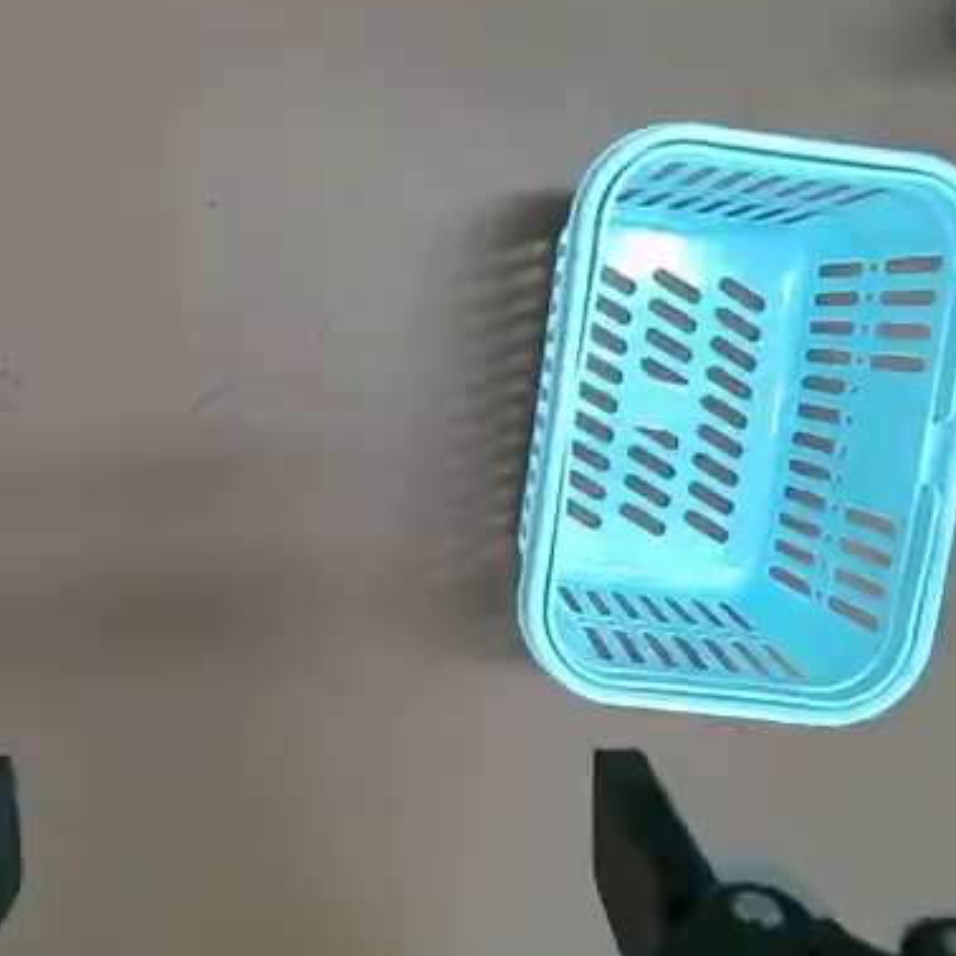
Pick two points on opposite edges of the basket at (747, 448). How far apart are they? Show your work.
True size: about 27.6 cm
Edges: (700, 714), (795, 140)
Size in the image = sqrt((795 - 700)^2 + (714 - 140)^2) = 582 px
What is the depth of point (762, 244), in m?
0.587
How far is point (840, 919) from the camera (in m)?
0.640
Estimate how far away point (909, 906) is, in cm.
64.1
